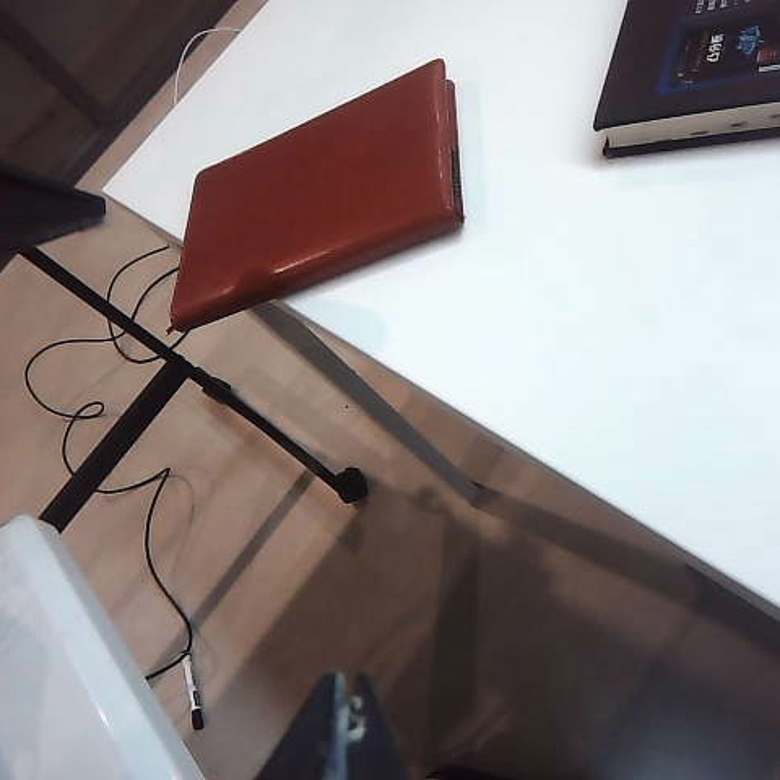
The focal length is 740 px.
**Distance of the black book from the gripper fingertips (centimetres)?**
about 38.7 centimeters

